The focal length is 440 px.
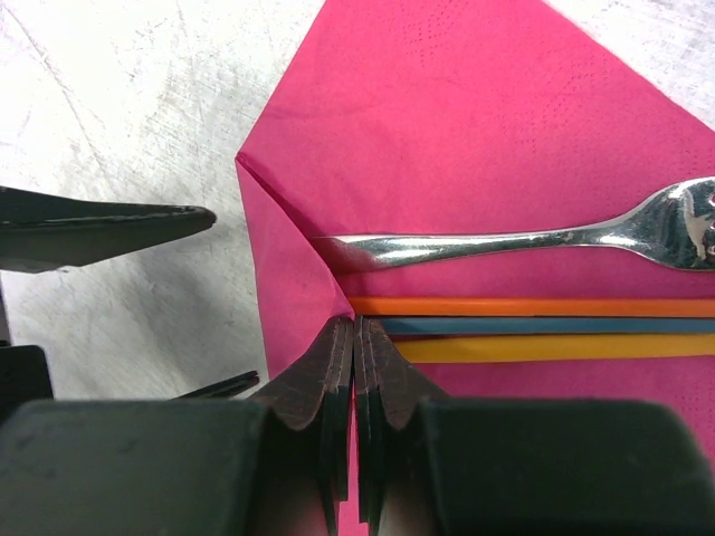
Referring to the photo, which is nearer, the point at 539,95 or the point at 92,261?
the point at 539,95

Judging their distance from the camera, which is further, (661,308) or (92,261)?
(92,261)

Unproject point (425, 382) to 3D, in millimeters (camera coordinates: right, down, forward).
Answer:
(14, 23, 88)

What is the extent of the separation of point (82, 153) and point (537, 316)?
0.221 m

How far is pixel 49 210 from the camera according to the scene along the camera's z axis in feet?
0.424

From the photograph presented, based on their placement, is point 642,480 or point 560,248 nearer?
point 642,480

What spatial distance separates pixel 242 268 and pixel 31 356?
0.084 meters

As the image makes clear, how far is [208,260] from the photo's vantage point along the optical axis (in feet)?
0.641

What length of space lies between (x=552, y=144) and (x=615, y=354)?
0.067 meters

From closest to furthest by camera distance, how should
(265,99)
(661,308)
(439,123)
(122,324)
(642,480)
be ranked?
(642,480) < (661,308) < (439,123) < (265,99) < (122,324)

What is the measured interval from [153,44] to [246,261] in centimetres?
10.4

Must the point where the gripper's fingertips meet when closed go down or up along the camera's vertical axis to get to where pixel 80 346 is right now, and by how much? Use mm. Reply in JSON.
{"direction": "down", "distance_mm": 25}

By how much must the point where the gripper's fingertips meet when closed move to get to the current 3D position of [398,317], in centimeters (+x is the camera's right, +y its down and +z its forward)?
(1.8, -0.1, 0.6)

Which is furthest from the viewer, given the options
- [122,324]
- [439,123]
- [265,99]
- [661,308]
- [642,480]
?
[122,324]

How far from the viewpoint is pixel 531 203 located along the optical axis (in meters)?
0.140

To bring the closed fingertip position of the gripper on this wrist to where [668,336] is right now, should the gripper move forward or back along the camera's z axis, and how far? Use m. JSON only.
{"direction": "back", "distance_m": 0.022}

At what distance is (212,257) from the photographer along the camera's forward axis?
194 millimetres

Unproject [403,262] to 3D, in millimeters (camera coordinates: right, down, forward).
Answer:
(17, -1, 155)

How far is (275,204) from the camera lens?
6.73 inches

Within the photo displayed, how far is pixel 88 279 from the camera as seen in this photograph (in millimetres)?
228

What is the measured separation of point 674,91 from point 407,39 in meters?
0.081

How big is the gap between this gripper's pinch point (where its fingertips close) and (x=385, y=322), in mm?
15

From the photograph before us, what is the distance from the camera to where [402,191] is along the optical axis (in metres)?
0.155

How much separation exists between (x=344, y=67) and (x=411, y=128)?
1.35 inches

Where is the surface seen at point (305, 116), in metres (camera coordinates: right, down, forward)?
(-0.019, -0.057, 0.166)

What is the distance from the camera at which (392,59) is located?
0.151 meters

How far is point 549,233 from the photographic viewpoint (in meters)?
0.138
